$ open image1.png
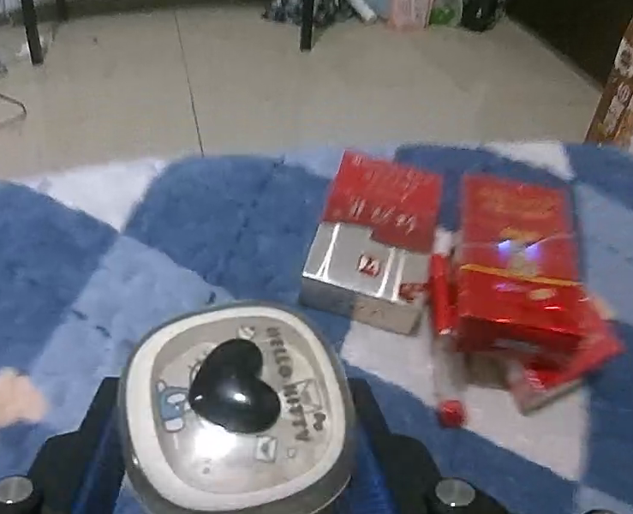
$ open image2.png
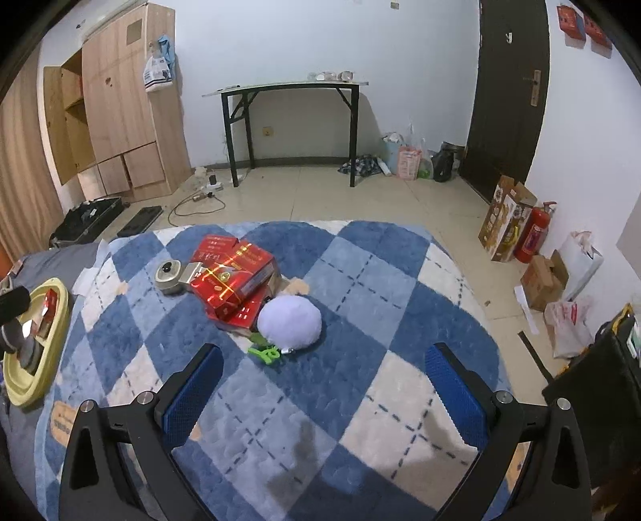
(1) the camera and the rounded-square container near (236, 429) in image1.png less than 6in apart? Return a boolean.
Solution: true
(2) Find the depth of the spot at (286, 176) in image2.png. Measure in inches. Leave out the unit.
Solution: 68.1
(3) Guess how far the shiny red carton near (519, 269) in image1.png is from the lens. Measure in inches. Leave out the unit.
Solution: 8.3
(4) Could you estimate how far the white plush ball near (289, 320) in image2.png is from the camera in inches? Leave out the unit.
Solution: 9.6
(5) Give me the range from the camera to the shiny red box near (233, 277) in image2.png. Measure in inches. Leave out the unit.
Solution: 10.5
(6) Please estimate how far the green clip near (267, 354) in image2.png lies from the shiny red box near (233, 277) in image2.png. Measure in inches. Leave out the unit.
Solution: 3.8
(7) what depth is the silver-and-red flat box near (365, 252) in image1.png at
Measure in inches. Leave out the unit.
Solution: 9.4
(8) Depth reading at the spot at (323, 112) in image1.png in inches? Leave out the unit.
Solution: 51.3
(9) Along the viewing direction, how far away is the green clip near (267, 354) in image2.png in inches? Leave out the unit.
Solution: 9.2
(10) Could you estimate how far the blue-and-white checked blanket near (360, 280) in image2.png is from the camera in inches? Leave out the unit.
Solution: 12.5
